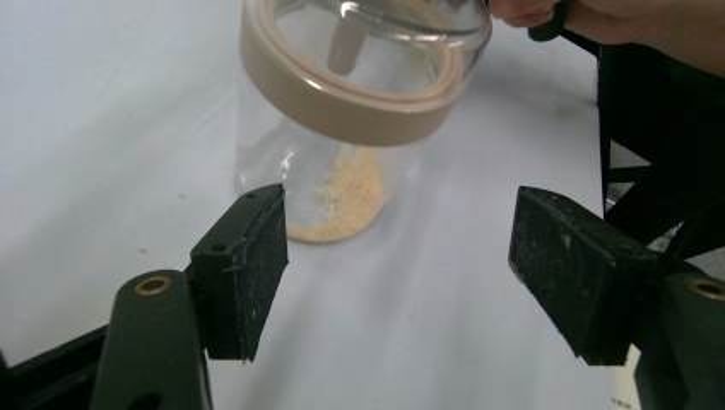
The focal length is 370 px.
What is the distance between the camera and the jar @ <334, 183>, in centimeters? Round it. approx. 20 cm
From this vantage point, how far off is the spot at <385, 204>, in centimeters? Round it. approx. 21 cm
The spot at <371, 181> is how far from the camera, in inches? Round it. approx. 8 in
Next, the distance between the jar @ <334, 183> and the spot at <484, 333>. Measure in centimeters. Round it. approx. 11 cm
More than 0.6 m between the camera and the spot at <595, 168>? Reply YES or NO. NO
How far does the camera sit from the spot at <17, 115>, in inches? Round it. approx. 7 in
